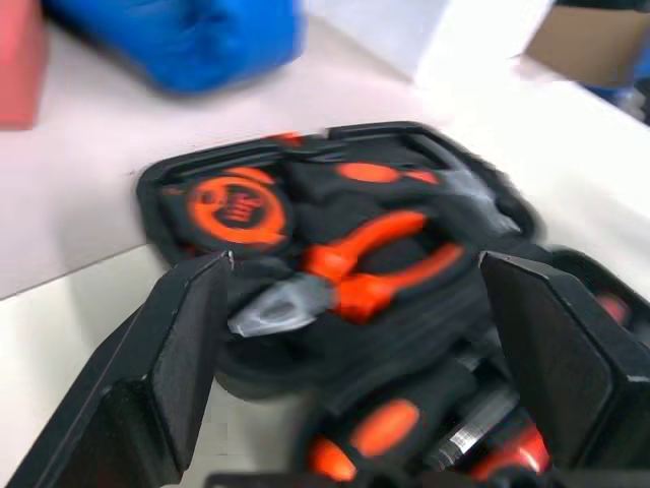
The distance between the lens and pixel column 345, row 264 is 19 cm.
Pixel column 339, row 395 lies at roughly 15 cm from the camera.
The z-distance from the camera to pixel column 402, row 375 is 17 cm.
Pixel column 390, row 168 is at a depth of 26 cm.
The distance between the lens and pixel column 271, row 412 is 15 cm.
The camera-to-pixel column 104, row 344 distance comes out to 6 cm.
